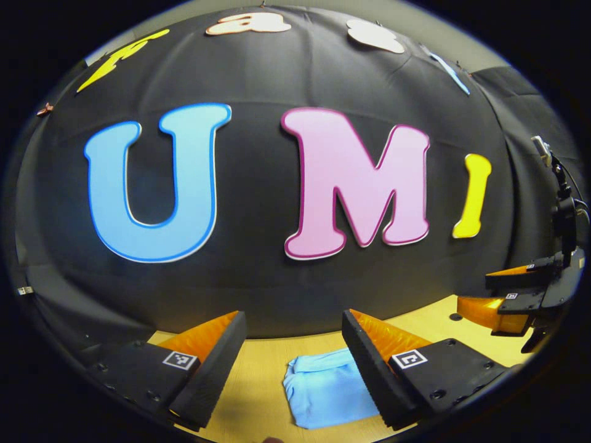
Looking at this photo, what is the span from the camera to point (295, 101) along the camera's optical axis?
0.299m

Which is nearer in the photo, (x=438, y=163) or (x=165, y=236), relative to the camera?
(x=165, y=236)

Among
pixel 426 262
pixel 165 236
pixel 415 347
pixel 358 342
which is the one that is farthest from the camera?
pixel 426 262

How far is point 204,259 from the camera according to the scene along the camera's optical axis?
0.322 m

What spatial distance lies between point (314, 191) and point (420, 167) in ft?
0.859

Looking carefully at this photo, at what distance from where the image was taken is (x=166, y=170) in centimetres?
27.4

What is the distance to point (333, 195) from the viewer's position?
336mm

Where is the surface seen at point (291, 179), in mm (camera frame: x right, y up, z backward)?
(-7, 80, -321)

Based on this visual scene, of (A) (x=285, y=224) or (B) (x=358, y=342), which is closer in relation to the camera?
(B) (x=358, y=342)

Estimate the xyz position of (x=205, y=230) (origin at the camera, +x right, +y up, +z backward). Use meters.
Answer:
(-0.151, -0.016, -0.305)

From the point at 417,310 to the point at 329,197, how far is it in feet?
1.884

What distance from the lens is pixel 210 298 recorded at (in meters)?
0.354

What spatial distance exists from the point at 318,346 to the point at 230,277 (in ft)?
1.087

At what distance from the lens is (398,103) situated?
330mm

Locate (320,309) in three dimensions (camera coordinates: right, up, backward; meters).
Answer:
(0.059, -0.232, -0.415)

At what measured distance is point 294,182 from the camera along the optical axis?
0.323 m

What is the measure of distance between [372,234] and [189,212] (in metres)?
0.337

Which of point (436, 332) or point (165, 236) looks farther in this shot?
point (436, 332)

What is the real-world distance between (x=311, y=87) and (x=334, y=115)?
0.087m

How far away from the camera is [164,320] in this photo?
0.363m

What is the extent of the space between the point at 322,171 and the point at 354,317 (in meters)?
0.270

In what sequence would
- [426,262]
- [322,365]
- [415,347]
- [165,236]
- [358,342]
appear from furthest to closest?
[426,262] > [322,365] > [165,236] > [358,342] > [415,347]

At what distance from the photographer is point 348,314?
4.81 inches
